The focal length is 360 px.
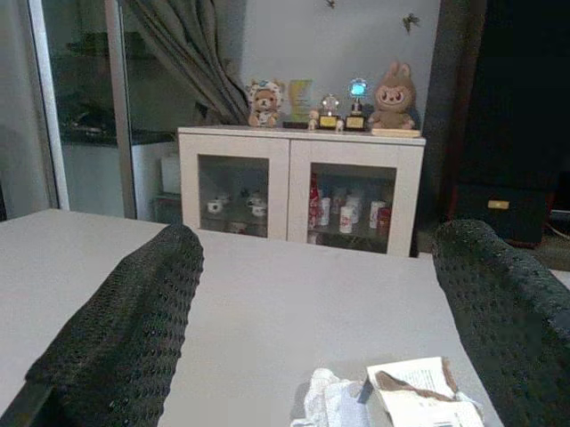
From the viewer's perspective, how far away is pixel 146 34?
4.513 ft

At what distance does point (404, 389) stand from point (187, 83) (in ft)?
4.581

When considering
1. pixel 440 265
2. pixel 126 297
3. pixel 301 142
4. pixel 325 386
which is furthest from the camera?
pixel 301 142

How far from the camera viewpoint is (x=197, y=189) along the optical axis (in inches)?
46.45

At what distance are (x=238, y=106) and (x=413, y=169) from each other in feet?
2.430

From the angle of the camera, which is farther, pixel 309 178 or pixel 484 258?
pixel 309 178

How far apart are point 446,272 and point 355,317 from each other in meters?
0.354

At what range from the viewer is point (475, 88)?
0.934 meters

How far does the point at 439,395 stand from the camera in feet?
0.854

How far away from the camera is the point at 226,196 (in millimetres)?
1269

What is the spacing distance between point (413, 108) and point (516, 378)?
1.386 m

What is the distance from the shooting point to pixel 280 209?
1.127m

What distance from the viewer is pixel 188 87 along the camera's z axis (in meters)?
1.414

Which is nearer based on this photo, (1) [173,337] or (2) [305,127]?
(1) [173,337]

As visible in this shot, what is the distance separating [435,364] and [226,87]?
1.309m

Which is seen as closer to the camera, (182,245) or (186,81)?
(182,245)

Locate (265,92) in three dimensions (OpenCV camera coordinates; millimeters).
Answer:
(-81, -436, 1285)

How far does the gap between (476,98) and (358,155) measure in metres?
0.334

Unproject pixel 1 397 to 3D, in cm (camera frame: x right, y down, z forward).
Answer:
(-23.4, 14.9, 29.4)

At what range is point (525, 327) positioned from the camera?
65mm

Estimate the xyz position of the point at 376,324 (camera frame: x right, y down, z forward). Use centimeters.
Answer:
(10.2, 12.7, 41.8)

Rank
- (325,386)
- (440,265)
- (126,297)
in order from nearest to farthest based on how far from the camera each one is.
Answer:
1. (126,297)
2. (440,265)
3. (325,386)

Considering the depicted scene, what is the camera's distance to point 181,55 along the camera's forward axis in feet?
4.526
